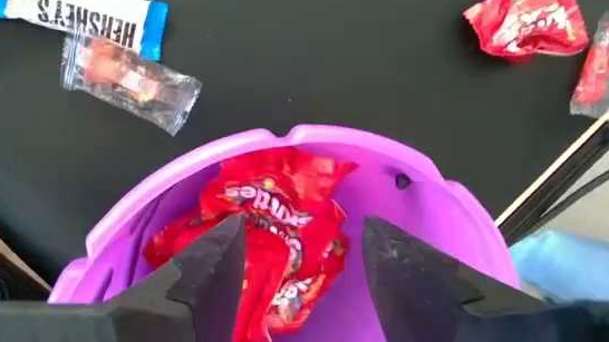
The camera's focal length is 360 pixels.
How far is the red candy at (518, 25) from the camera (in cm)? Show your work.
Physical span ≈ 7.1 cm
Opposite edges: (479, 40), (576, 4)
Apparent span = √((576 - 479)² + (40 - 4)²) = 103 px
Depth = focal length × physical span / apparent span = 360 × 7.1 / 103 = 24.8 cm
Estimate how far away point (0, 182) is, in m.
0.216
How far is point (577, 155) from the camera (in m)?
0.292
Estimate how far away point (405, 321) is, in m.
0.077
